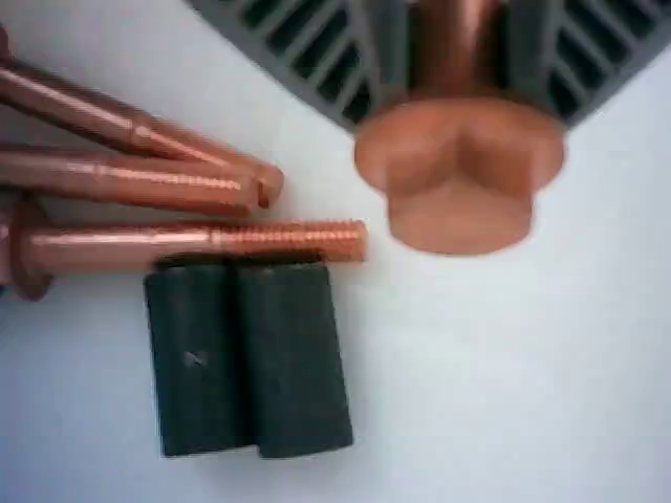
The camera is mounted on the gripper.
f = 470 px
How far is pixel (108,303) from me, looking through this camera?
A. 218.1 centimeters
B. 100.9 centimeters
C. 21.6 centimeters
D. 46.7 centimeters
C

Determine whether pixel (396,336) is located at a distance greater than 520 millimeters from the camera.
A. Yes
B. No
B

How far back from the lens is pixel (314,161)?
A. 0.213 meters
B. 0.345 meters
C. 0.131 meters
A

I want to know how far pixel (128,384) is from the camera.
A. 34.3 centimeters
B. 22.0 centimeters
B

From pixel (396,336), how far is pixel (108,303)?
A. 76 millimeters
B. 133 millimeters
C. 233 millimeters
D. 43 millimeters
B

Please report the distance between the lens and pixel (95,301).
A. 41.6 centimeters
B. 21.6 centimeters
B

